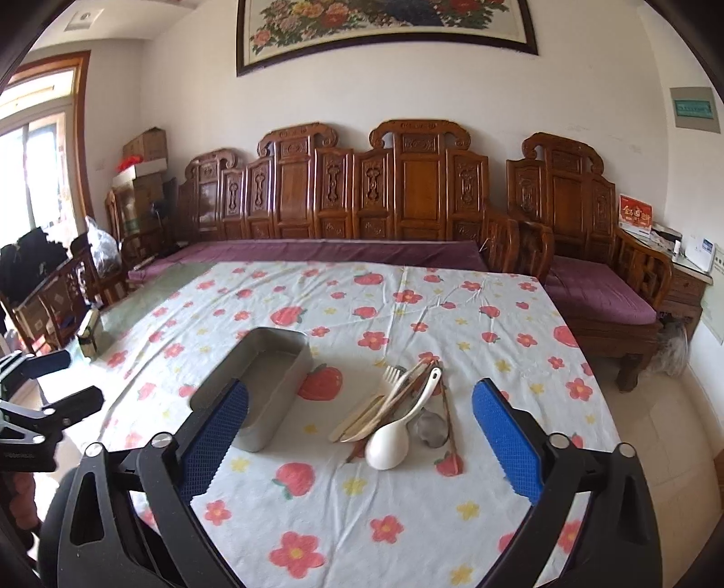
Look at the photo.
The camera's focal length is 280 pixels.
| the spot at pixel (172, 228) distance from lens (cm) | 173 |
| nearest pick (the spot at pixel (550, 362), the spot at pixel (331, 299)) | spot at pixel (550, 362) |
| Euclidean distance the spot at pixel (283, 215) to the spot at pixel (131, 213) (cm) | 124 |
